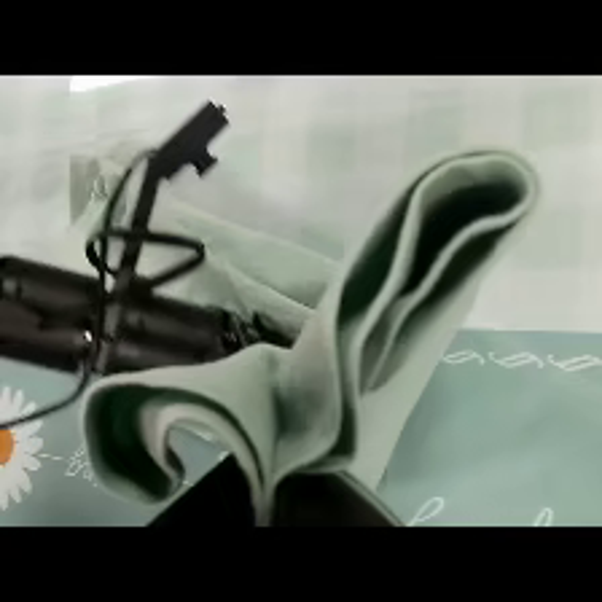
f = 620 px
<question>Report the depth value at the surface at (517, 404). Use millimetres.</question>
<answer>386 millimetres</answer>
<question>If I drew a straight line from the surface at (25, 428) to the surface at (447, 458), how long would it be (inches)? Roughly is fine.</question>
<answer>15 inches</answer>
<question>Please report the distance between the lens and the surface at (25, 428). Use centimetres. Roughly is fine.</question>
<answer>58 centimetres</answer>
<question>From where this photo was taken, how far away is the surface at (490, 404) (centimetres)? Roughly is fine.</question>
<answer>39 centimetres</answer>
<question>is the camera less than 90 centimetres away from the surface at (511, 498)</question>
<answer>Yes</answer>
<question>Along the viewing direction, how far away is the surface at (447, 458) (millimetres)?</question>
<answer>400 millimetres</answer>
